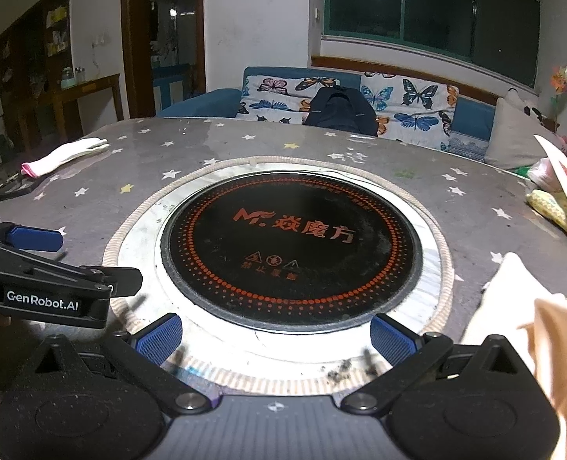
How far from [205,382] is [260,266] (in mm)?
103

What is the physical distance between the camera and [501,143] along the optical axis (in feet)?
4.430

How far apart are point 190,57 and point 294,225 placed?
411.6cm

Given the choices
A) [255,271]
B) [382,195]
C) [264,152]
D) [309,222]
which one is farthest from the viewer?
[264,152]

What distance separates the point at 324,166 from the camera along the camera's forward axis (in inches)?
14.99

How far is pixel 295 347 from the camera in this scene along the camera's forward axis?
16.1 cm

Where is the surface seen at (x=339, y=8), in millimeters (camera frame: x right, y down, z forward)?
(506, -1965, 2001)

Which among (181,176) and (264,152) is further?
(264,152)

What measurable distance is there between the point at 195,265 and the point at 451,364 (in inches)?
7.48

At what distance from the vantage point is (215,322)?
0.173m

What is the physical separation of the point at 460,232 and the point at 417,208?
5.6cm

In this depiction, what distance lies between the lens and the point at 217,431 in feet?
0.147

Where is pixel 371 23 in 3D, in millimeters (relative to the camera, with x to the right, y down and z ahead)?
(779, -1820, 2001)

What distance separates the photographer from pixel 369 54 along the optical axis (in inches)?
78.47

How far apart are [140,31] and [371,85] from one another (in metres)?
2.134

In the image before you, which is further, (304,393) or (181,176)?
(181,176)

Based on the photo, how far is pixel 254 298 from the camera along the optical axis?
0.634ft

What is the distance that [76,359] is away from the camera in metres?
0.059

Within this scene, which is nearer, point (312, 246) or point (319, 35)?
point (312, 246)

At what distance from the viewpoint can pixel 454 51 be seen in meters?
1.895

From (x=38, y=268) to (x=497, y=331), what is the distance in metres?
0.263

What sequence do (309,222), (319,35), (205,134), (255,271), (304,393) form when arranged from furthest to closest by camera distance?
(319,35), (205,134), (309,222), (255,271), (304,393)

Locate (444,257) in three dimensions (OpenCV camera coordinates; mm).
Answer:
(144, 22, 232)
